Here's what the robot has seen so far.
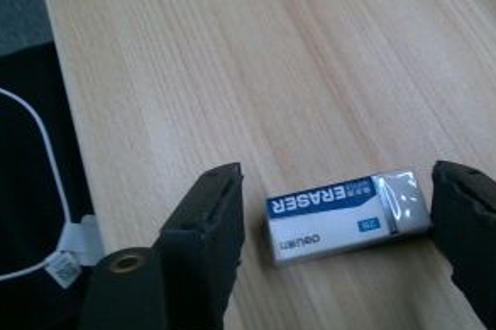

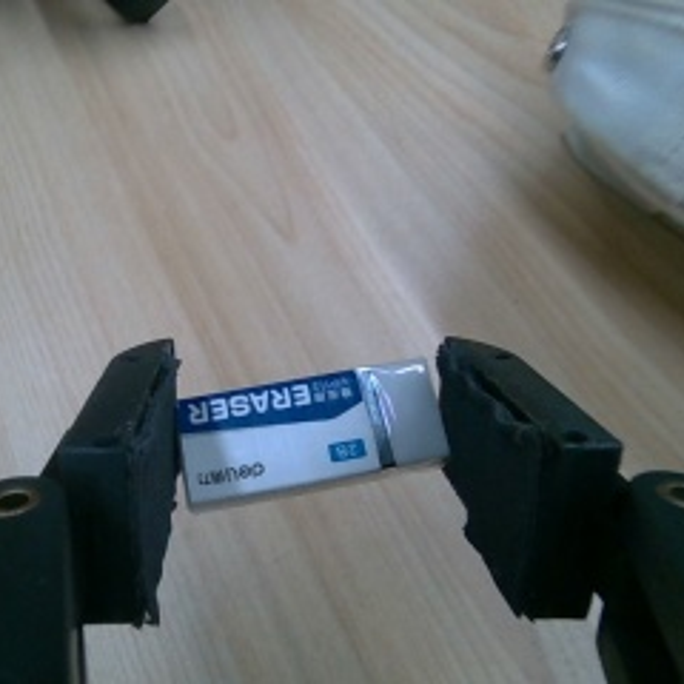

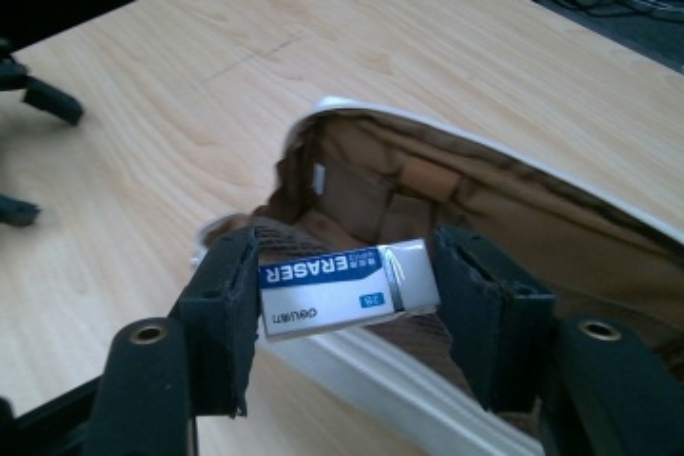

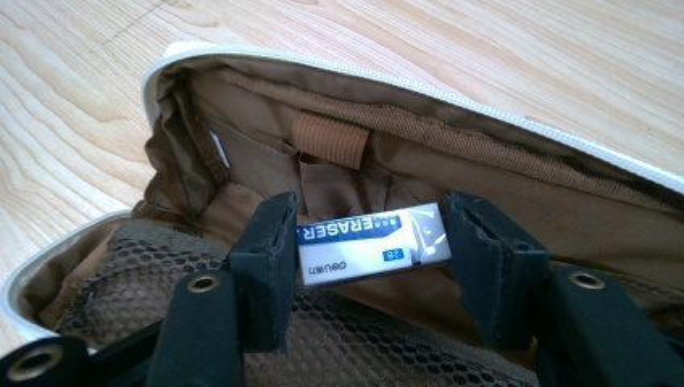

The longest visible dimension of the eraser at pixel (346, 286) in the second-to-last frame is 3.8 centimetres.
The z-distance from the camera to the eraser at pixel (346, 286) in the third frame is 8.8 centimetres.
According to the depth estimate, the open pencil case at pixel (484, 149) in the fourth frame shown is 10.0 centimetres from the camera.
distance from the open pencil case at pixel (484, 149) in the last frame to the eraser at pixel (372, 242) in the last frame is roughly 4.3 centimetres
